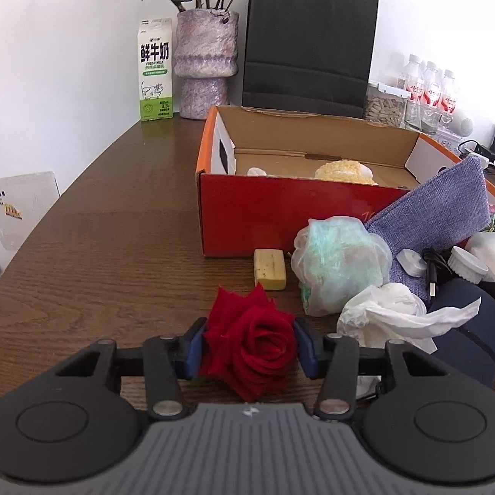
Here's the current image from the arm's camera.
Jaw opening for the yellow block seen at <270, 270>? A rough figure will do. 22 mm
Of the cardboard box seen at <245, 213> and the red rose, which one is farther from the camera? the cardboard box
Need depth of the yellow block seen at <270, 270> from the camera. A rough figure will do. 198 mm
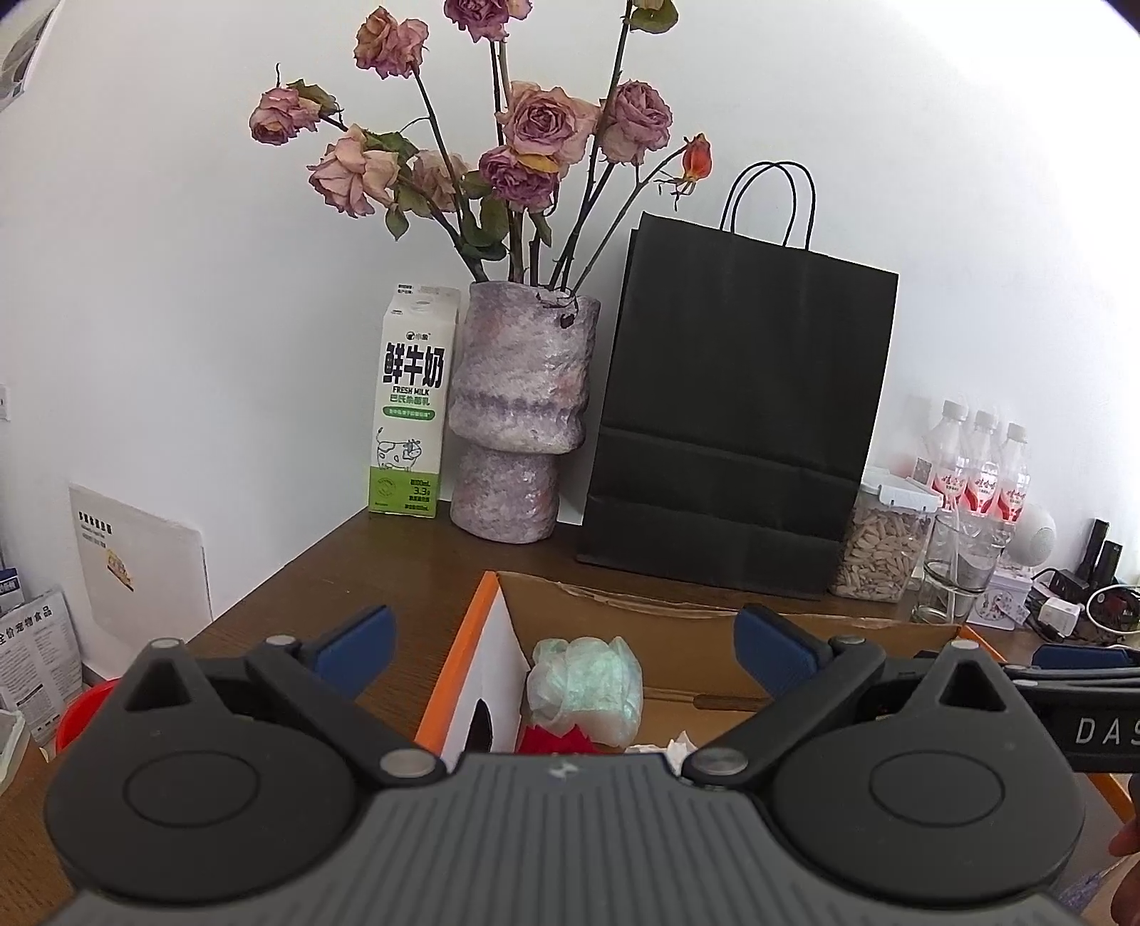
Need depth of the milk carton seen at <421, 316> from the camera. A rough figure will do. 481 mm
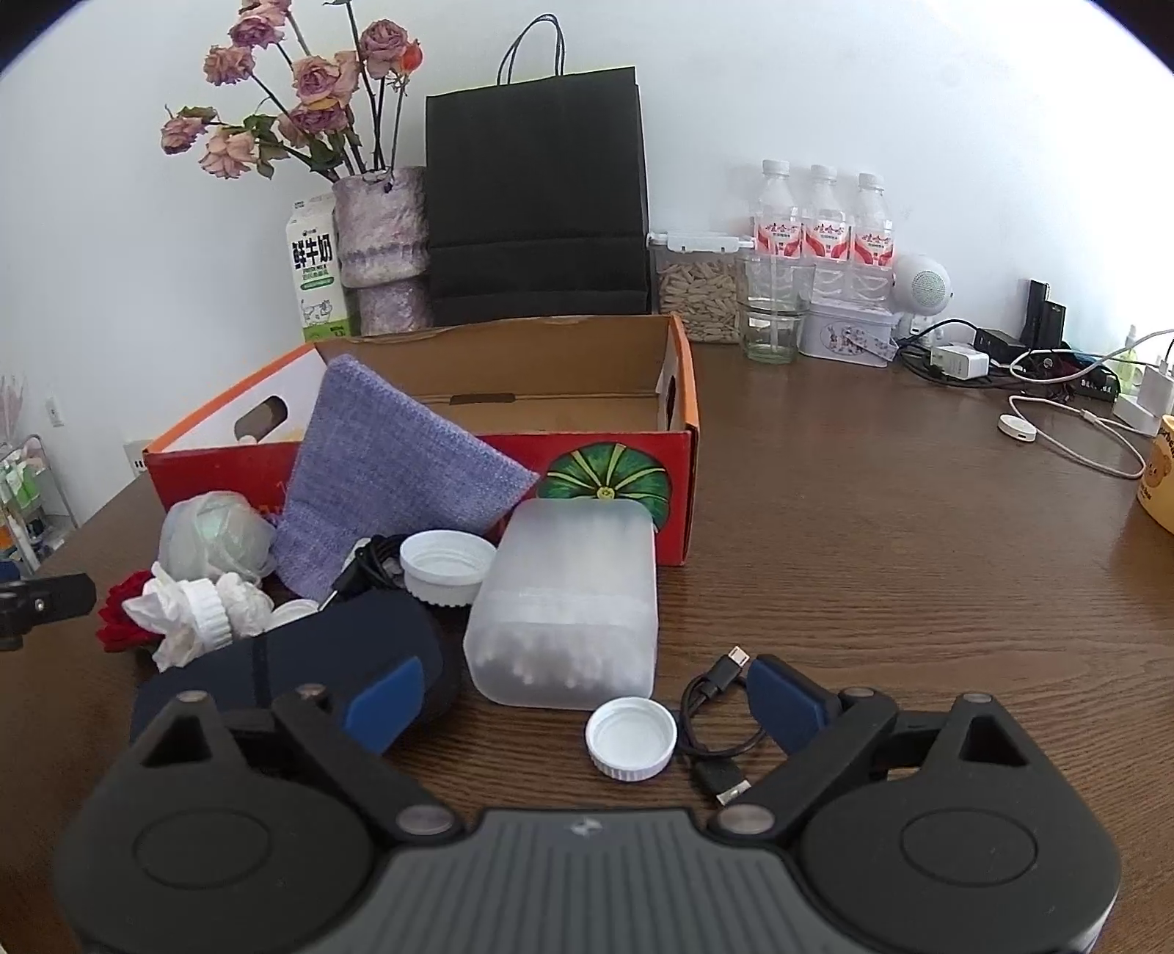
Need depth of the box seen at <593, 402> from the camera. A rough figure will do. 435 mm
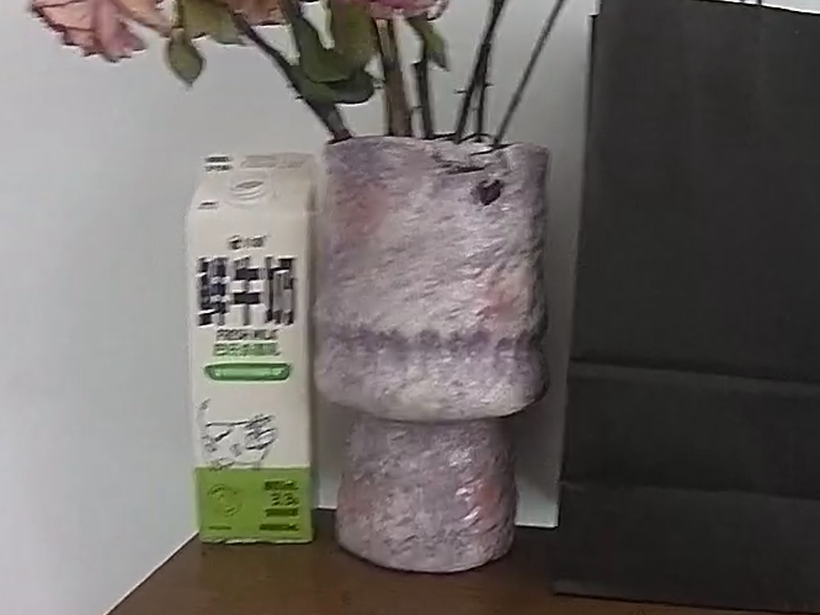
Need depth of the milk carton from the camera. A rough figure will do. 497 mm
